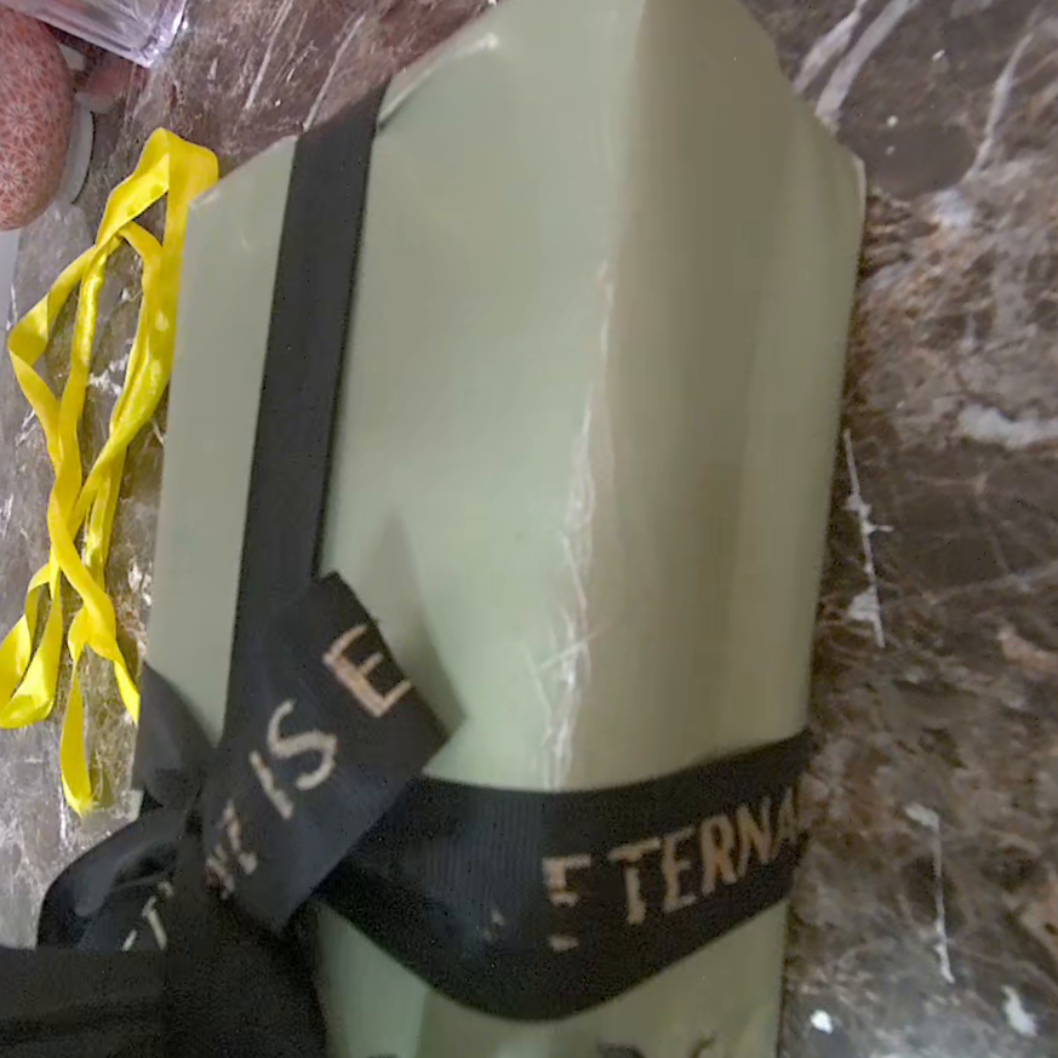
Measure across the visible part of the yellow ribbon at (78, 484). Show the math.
True span ~ 24.7 cm
Endpoints: (44, 717), (124, 180)
Span in pixels = sqrt((124 - 44)**2 + (717 - 180)**2) = 543 px
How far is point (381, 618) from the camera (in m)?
0.11
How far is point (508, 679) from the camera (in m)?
0.10
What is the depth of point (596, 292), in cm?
9.5
